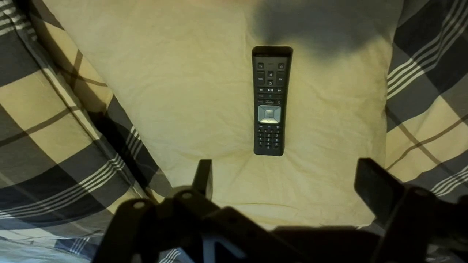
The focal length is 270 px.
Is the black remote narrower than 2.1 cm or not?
no
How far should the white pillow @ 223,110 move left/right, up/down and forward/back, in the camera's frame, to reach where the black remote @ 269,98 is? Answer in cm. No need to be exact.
7 cm to the right, 1 cm up, 5 cm back
